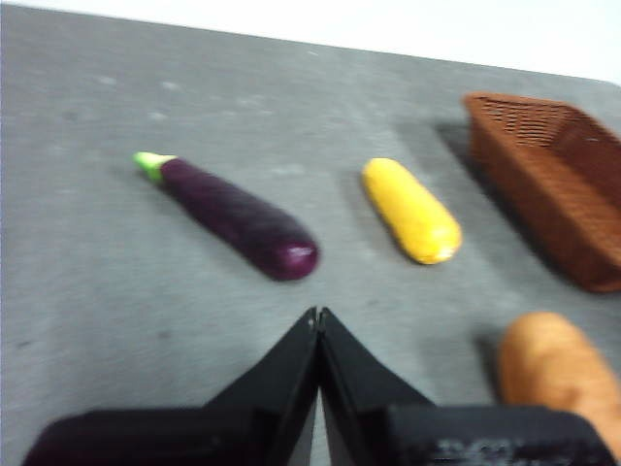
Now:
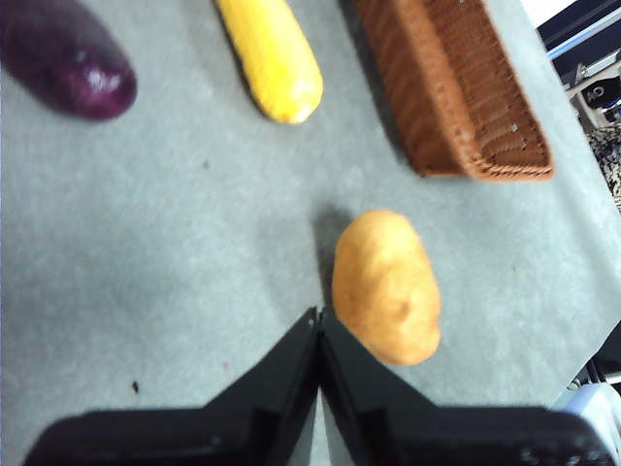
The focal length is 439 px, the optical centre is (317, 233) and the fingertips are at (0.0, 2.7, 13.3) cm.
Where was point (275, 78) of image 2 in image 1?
[415, 231]
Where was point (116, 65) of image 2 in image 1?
[307, 242]
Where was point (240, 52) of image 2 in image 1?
[388, 223]
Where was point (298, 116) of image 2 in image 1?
[440, 254]
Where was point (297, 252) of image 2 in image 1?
[462, 366]
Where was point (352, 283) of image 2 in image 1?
[515, 383]
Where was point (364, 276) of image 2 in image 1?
[522, 372]
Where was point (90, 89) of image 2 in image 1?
[291, 257]
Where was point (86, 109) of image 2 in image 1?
[289, 270]
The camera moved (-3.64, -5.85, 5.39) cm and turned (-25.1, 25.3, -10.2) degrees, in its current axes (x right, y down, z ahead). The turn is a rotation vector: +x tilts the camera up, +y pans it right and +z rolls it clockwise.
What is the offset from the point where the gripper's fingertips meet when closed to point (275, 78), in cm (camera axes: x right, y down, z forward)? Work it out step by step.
Match in image 1: (415, 231)
Lens distortion: small
Corrected for the turn = (415, 231) rotated by (25.1, -25.3, 10.2) degrees = (233, 24)
Parallax in y = 24 - 78 = -54 px
Pixels from centre = 24 - 233 = -209 px
Depth = (focal length * move down - pixels from centre * move ahead) / parallax = (439 * (-5.85) - (-209) * 5.39) / (-54) = (-2568.15 - (-1126.51)) / (-54) = -1441.64 / (-54) = 26.7 cm
Right of the camera = (x - centre x) * depth / focal length = (275 - 317) * 26.7 / 439 = -2.6 cm
Down from the camera = (y - centre y) * depth / focal length = (78 - 233) * 26.7 / 439 = -9.4 cm
From the fingertips = (right, down, depth) - fingertips = (-2.6, -9.4, 26.7) - (0.0, 2.7, 13.3) = (-2.6, -12.1, 13.4) cm
Between the fingers? no
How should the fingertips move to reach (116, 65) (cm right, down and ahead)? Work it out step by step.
Match in image 1: (307, 242)
Lens distortion: small
Corrected for the turn = (307, 242) rotated by (25.1, -25.3, 10.2) degrees = (101, 0)
Parallax in y = 0 - 65 = -65 px
Pixels from centre = 0 - 233 = -233 px
Depth = (focal length * move down - pixels from centre * move ahead) / parallax = (439 * (-5.85) - (-233) * 5.39) / (-65) = (-2568.15 - (-1255.87)) / (-65) = -1312.28 / (-65) = 20.2 cm
Right of the camera = (x - centre x) * depth / focal length = (116 - 317) * 20.2 / 439 = -9.2 cm
Down from the camera = (y - centre y) * depth / focal length = (65 - 233) * 20.2 / 439 = -7.7 cm
From the fingertips = (right, down, depth) - fingertips = (-9.2, -7.7, 20.2) - (0.0, 2.7, 13.3) = (-9.2, -10.4, 6.9) cm
Between the fingers? no
